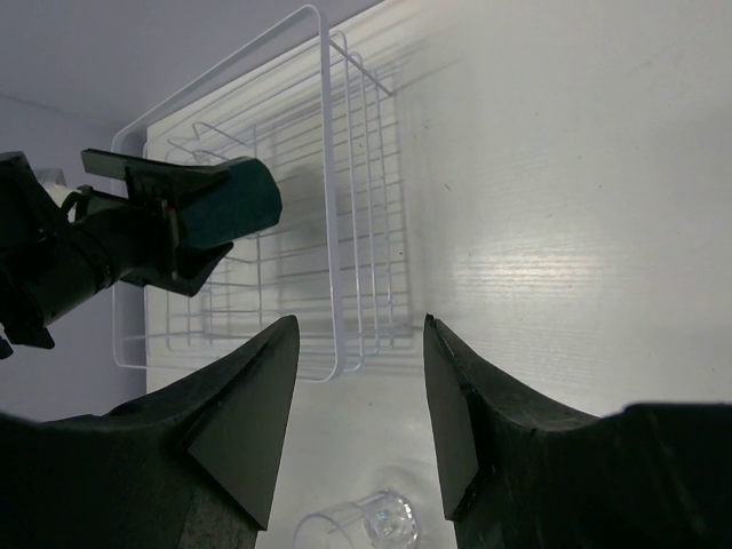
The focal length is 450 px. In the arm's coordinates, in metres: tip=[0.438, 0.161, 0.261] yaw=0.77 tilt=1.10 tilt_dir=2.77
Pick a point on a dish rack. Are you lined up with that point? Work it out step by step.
Dish rack: pixel (311, 111)
Going straight down, the gripper lands at: (579, 315)
Error right in the picture ≈ -0.288 m
Error up in the picture ≈ 0.235 m
Picture right, in the arm's axes = (cos(yaw), sin(yaw)) = (cos(0.77), sin(0.77)) = (0.718, 0.696)
Picture up, in the arm's axes = (-sin(yaw), cos(yaw)) = (-0.696, 0.718)
Move = error right · picture right + error up · picture up = -0.288 · (0.718, 0.696) + 0.235 · (-0.696, 0.718) = (-0.370, -0.032) m
New position = tip + move = (0.438, 0.161) + (-0.370, -0.032) = (0.068, 0.129) m
Distance to move = √((-0.370)² + (-0.032)²) = 0.371 m
Lined up (within 0.02 m)? 0.371 ≥ 0.02, so no
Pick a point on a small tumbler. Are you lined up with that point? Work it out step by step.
Small tumbler: pixel (378, 520)
Going straight down, the gripper lands at: (579, 315)
Error right in the picture ≈ -0.197 m
Error up in the picture ≈ -0.210 m
Picture right, in the arm's axes = (cos(yaw), sin(yaw)) = (cos(0.77), sin(0.77)) = (0.718, 0.696)
Picture up, in the arm's axes = (-sin(yaw), cos(yaw)) = (-0.696, 0.718)
Move = error right · picture right + error up · picture up = -0.197 · (0.718, 0.696) + (-0.210) · (-0.696, 0.718) = (0.005, -0.288) m
New position = tip + move = (0.438, 0.161) + (0.005, -0.288) = (0.443, -0.127) m
Distance to move = √(0.005² + (-0.288)²) = 0.288 m
Lined up (within 0.02 m)? 0.288 ≥ 0.02, so no
